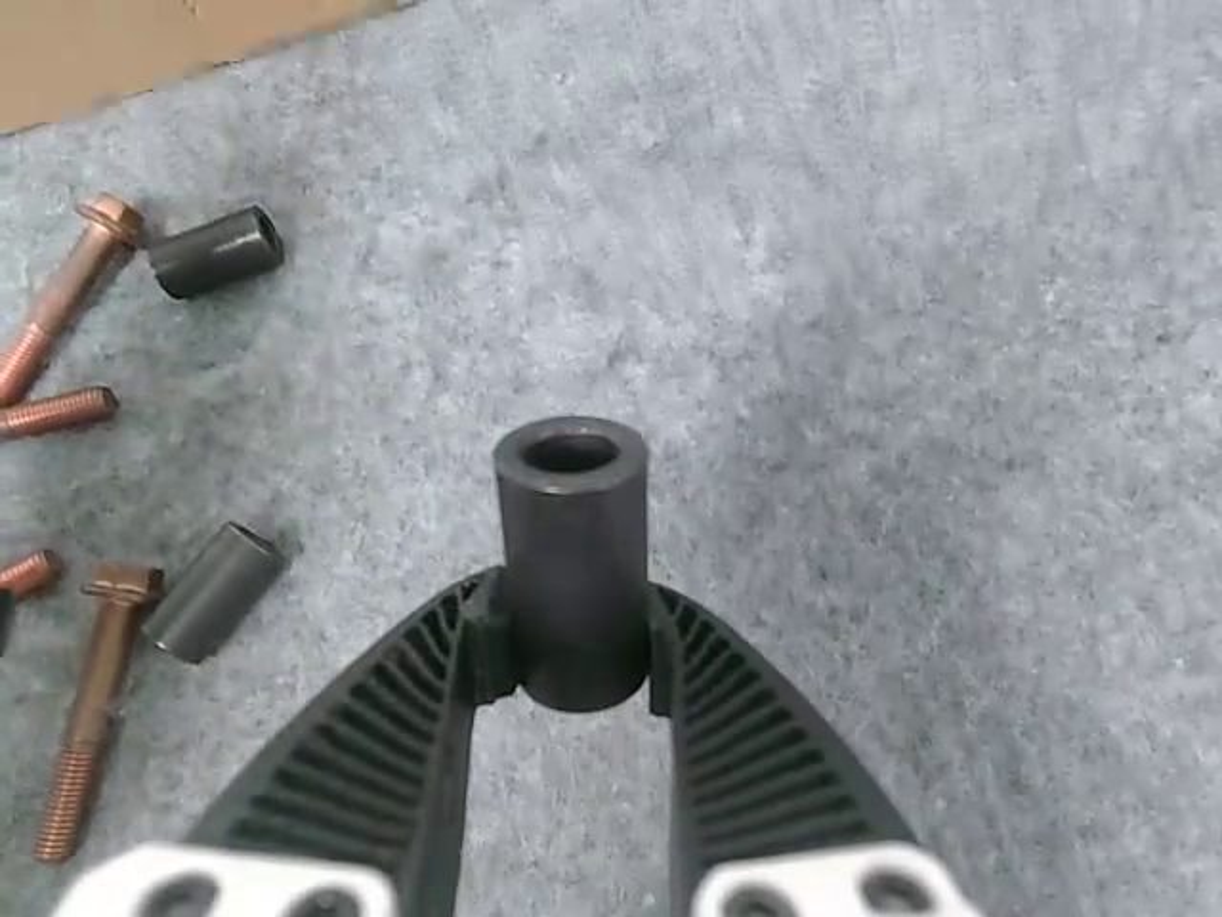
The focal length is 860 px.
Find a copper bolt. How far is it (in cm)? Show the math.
Location: (125, 587)
Edges: (34, 857), (129, 566)
Size in the image = sqrt((129 - 34)^2 + (857 - 566)^2) = 306 px
Physical size: about 7.5 cm
Distance = focal length * physical size / size in the image = 860 * 7.5 / 306 = 21.1 cm
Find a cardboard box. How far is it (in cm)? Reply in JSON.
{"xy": [73, 56], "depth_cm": 27.3}
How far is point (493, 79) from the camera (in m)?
0.281
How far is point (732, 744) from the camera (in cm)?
9.5
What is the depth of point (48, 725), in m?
0.229
